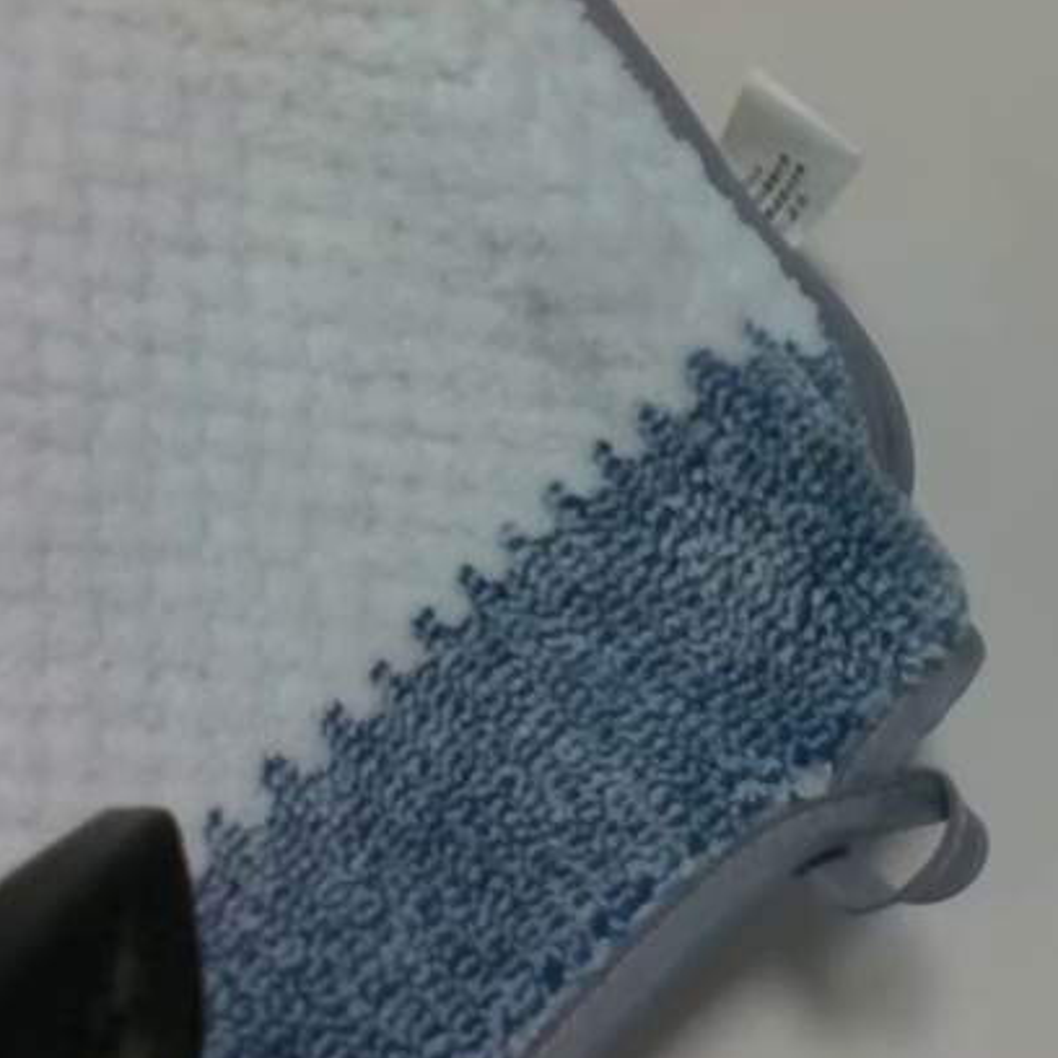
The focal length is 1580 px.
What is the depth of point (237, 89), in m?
0.198
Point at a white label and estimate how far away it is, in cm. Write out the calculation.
Position in the image: (792, 154)
Edge pixels: (729, 120), (830, 201)
Apparent size = √((830 - 729)² + (201 - 120)²) = 129 px
True size ≈ 1.9 cm
Distance = focal length · true size / apparent size = 1580 · 1.9 / 129 = 23.3 cm
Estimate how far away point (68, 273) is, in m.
0.189
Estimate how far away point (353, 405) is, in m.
0.197
